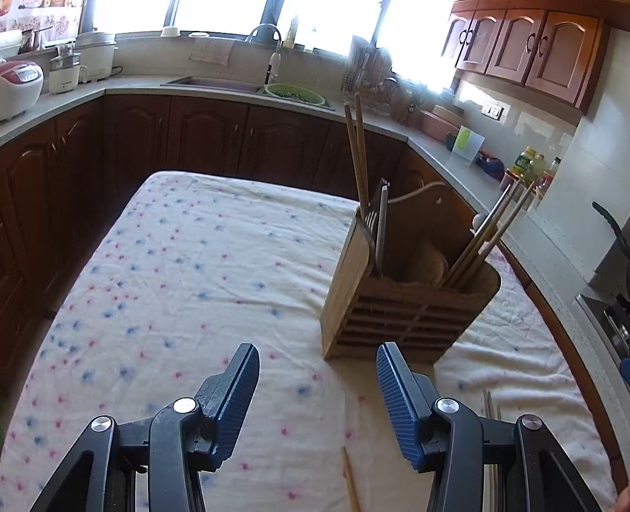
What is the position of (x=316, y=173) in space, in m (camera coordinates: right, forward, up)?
(0.006, 1.350, 0.383)

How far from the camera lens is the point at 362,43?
51.77 inches

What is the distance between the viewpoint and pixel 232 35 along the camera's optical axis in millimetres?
1437

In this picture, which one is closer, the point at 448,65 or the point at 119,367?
the point at 119,367

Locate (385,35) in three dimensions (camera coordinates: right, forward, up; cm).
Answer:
(45.1, 151.7, 144.3)

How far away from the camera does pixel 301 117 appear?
1183mm

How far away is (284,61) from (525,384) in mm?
1763

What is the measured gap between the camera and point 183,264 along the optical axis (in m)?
0.344

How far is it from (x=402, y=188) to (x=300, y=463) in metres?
1.212

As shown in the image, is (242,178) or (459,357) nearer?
(459,357)

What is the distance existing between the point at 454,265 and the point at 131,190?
1.508 meters

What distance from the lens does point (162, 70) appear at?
1370mm

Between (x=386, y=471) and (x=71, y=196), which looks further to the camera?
(x=71, y=196)

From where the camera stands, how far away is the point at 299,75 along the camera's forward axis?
1.491m

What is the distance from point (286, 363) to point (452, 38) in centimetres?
195.8

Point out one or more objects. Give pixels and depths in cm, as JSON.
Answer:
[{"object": "wooden utensil holder", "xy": [406, 304], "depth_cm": 25.2}, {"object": "cloth-covered table", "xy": [174, 285], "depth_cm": 31.4}]

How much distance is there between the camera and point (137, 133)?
3.657ft

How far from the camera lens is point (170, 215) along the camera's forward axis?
1.361 feet
